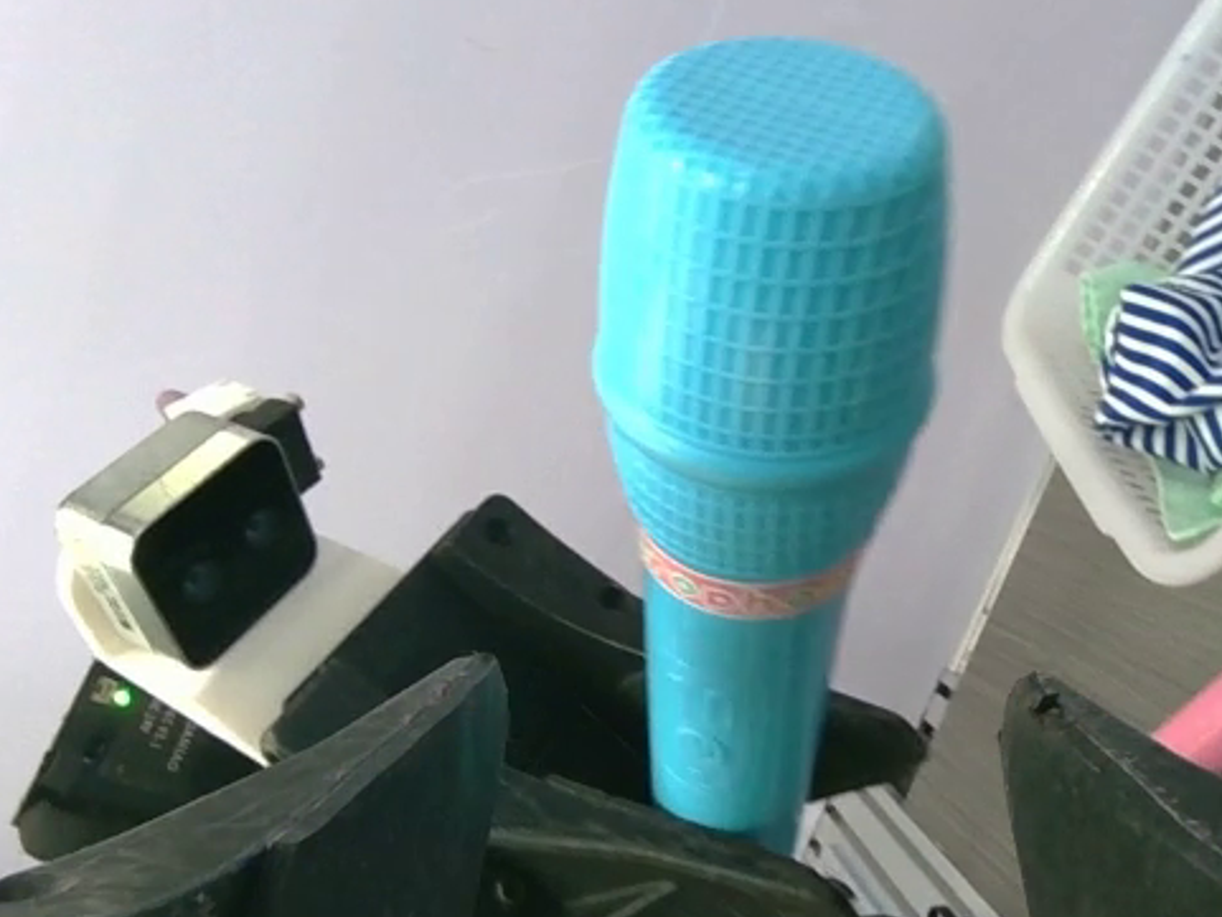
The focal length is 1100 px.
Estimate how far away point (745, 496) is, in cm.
13.9
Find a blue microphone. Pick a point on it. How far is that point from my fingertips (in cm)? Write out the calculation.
Where the fingertips would meet: at (749, 696), depth ~ 14.9 cm
Blue microphone: at (781, 161), depth ~ 11.1 cm
Forward = object depth - fingertip depth = 11.1 - 14.9 = -3.8 cm
Right of the fingertips ~ 0.4 cm
Down from the fingertips ~ -5.9 cm
Distance = sqrt(forward**2 + right**2 + down**2) = sqrt((-3.8)**2 + 0.4**2 + (-5.9)**2) = 7.0 cm
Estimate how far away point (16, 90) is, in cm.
57.4
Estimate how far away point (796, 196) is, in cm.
11.1
